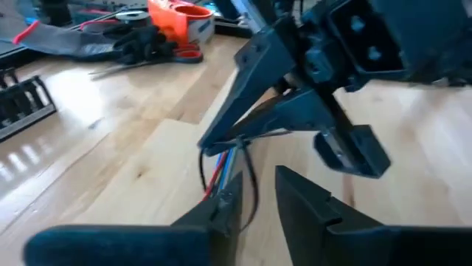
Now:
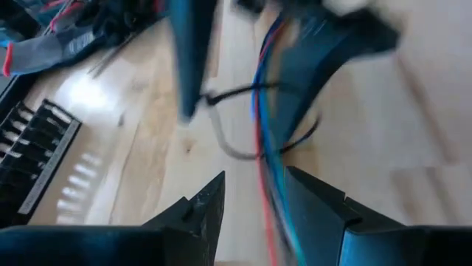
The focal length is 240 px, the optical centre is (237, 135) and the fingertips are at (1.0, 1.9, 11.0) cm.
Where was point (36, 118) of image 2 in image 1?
[17, 87]
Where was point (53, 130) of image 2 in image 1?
[25, 104]
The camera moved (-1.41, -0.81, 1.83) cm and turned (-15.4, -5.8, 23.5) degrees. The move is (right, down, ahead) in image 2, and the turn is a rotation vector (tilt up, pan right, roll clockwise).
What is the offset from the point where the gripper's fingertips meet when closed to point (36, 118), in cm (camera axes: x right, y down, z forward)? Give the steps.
Match in image 1: (17, 87)
Lens distortion: small
Corrected for the turn = (17, 87) rotated by (15.4, 5.8, -23.5) degrees = (37, 111)
Shift in y = 111 - 118 = -7 px, too small to triangulate
Depth by eye: about 24.4 cm
Right of the camera: about -20.8 cm
Down from the camera: about -1.7 cm
Offset = (right, down, depth) - fingertips = (-20.8, -1.7, 24.4) - (1.0, 1.9, 11.0) = (-21.8, -3.6, 13.4) cm
Is that point where the fingertips would close? no
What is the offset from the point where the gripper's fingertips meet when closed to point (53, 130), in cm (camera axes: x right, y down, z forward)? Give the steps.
Match in image 1: (25, 104)
Lens distortion: small
Corrected for the turn = (25, 104) rotated by (15.4, 5.8, -23.5) degrees = (53, 122)
Shift in y = 122 - 130 = -8 px, too small to triangulate
Depth by eye: about 25.8 cm
Right of the camera: about -20.1 cm
Down from the camera: about -0.5 cm
Offset = (right, down, depth) - fingertips = (-20.1, -0.5, 25.8) - (1.0, 1.9, 11.0) = (-21.1, -2.4, 14.8) cm
Is that point where the fingertips would close? no
